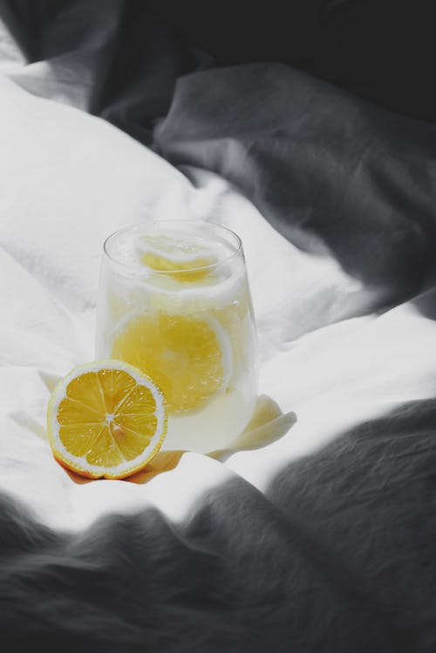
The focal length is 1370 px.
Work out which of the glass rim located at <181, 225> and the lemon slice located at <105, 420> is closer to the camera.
I'd say the lemon slice.
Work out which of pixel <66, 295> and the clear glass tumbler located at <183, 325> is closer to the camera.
I'd say the clear glass tumbler located at <183, 325>.
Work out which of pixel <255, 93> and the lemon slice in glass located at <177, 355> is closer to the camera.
I'd say the lemon slice in glass located at <177, 355>.
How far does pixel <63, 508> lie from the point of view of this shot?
Close to 65.6 centimeters.
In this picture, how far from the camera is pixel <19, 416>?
It's roughly 70.8 centimeters from the lens.
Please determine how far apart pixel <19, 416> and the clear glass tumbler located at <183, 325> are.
Somewhere around 9.7 centimeters.
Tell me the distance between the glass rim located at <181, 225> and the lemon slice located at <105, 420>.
The distance is about 15.6 centimeters.
